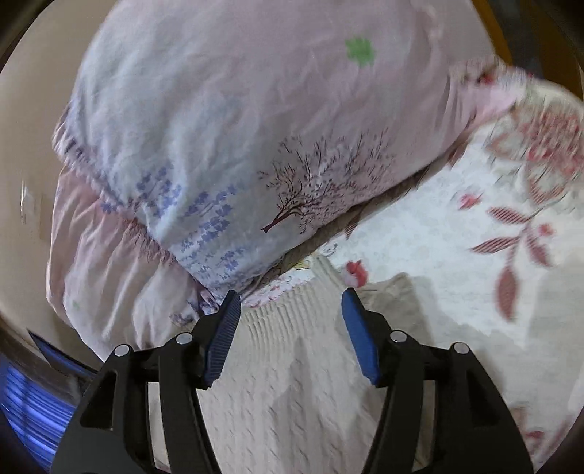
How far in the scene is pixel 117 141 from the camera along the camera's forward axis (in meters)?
0.16

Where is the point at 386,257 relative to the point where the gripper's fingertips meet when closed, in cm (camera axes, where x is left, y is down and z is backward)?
(-7.7, -2.0, -4.4)

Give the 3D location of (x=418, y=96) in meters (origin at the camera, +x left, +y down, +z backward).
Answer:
(-0.101, -0.112, -0.131)

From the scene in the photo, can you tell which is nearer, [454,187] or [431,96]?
[431,96]

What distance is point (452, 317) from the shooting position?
0.11 m

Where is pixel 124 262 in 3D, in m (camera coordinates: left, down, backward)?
(0.228, 0.034, -0.244)

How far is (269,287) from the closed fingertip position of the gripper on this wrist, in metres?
0.13

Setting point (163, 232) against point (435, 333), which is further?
point (163, 232)

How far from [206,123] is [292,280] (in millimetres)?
173

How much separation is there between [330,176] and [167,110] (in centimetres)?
14.6

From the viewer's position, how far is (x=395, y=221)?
185 millimetres

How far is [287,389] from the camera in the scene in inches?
6.14

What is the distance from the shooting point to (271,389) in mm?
165

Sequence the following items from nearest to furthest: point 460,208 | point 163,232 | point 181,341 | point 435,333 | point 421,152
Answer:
point 181,341 → point 435,333 → point 460,208 → point 421,152 → point 163,232

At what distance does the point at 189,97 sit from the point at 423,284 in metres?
0.22

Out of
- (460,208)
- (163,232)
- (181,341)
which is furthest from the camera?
(163,232)

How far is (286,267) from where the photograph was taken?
0.838 ft

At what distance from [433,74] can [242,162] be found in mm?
185

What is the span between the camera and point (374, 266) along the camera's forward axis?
0.18 m

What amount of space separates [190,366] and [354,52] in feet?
0.65

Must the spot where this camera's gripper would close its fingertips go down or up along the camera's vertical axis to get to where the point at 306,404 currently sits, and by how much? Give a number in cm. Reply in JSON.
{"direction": "down", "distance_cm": 9.2}

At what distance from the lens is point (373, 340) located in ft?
0.25

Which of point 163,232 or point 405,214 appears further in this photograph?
point 163,232

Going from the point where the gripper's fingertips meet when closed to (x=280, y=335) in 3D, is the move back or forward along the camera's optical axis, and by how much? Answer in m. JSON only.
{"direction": "forward", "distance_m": 0.071}

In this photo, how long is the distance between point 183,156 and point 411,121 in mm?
189

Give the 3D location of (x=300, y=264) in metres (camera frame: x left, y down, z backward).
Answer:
(-0.009, 0.029, -0.242)

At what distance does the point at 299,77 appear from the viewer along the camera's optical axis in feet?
0.41
